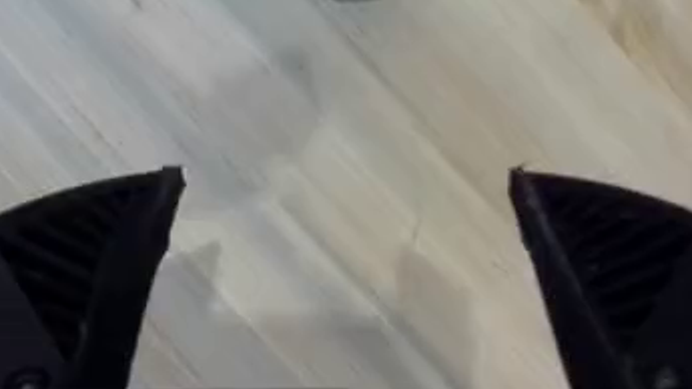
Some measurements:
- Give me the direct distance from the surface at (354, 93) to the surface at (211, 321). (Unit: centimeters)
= 14.8
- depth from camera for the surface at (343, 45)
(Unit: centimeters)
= 42.0
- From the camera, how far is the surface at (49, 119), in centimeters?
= 38.3
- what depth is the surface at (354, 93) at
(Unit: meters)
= 0.420
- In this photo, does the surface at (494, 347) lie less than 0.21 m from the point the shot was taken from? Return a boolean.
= false
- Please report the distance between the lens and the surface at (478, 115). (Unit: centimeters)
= 43.5
